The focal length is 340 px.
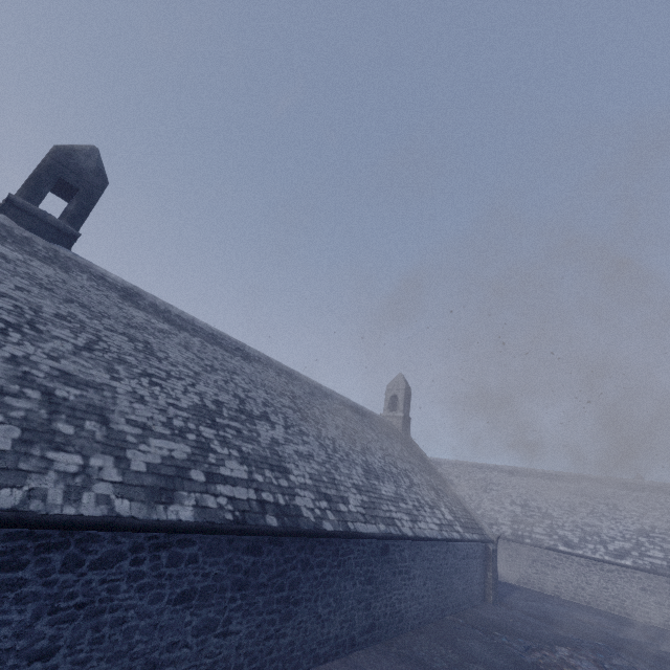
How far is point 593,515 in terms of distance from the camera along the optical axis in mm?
25984

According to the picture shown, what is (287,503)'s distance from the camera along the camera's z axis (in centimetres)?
839

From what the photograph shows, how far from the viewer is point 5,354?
6051mm

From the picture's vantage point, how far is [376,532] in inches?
409

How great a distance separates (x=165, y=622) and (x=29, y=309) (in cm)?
697

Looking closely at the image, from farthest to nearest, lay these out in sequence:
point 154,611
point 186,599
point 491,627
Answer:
point 491,627 → point 186,599 → point 154,611

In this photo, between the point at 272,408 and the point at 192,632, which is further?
the point at 272,408

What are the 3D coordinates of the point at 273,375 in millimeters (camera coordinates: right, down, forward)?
(-2812, 1851, 15383)

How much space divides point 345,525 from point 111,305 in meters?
9.61

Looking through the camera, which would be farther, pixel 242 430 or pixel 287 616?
pixel 242 430

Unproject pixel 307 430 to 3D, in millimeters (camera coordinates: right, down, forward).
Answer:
(-1058, 3652, 12773)

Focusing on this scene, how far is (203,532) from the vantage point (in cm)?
609

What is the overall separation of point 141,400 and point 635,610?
30831 mm

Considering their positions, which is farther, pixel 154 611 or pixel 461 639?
pixel 461 639

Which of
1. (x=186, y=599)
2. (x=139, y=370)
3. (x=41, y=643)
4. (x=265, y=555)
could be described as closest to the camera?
(x=41, y=643)

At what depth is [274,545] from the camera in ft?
24.6

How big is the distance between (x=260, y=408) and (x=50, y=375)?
6131 mm

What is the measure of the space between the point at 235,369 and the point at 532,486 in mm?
30778

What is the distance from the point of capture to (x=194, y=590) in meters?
6.01

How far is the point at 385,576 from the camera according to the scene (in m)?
10.8

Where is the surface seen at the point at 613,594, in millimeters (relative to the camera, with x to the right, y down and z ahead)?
(18010, 16726, 21625)

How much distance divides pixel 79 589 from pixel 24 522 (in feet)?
4.46

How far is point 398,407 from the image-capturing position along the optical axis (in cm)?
2533
